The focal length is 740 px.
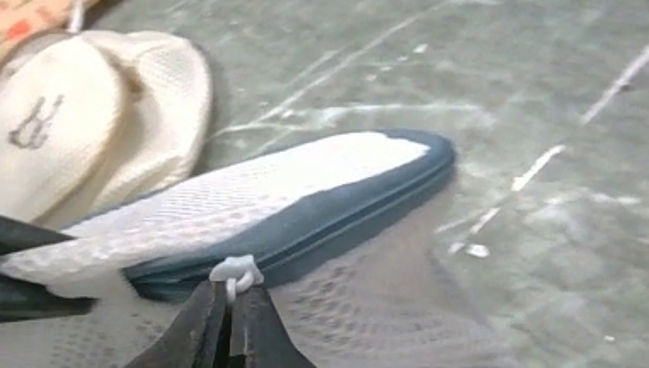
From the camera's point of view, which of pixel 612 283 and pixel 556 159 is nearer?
pixel 612 283

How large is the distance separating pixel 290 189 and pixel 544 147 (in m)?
0.210

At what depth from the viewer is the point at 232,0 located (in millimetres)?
500

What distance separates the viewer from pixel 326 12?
0.458 m

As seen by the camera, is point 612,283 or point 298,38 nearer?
point 612,283

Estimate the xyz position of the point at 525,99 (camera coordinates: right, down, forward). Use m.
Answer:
(0.097, -0.041, 0.374)

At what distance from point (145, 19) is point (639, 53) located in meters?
0.328

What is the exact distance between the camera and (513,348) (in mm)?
314

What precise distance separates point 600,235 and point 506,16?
0.453 ft

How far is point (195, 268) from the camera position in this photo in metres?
0.155

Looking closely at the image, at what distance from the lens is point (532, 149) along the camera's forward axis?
0.358m

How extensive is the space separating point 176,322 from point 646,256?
0.821 ft

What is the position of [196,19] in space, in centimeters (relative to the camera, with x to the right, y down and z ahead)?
(-8.9, -11.2, 50.6)

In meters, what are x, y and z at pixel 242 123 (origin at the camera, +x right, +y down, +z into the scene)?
(-0.050, -0.036, 0.438)

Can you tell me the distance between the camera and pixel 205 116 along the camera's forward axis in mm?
433

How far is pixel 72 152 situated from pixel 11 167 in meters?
0.060

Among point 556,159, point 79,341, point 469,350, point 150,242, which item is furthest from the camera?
point 556,159

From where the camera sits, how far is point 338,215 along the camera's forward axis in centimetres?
16.6

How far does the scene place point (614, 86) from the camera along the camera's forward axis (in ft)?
1.177

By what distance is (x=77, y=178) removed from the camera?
0.417 meters

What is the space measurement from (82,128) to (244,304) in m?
0.336

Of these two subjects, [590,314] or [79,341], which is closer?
[79,341]

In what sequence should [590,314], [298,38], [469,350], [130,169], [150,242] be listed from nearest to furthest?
[150,242] < [469,350] < [590,314] < [130,169] < [298,38]
